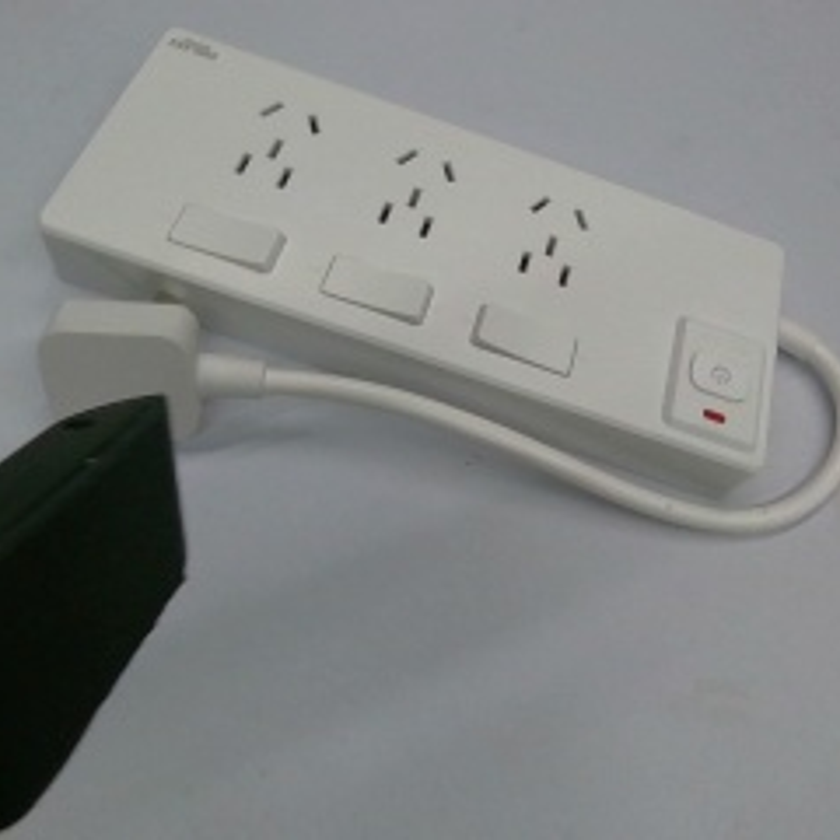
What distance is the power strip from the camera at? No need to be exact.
221 millimeters
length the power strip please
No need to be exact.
210 millimeters
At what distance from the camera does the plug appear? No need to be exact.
183 millimeters
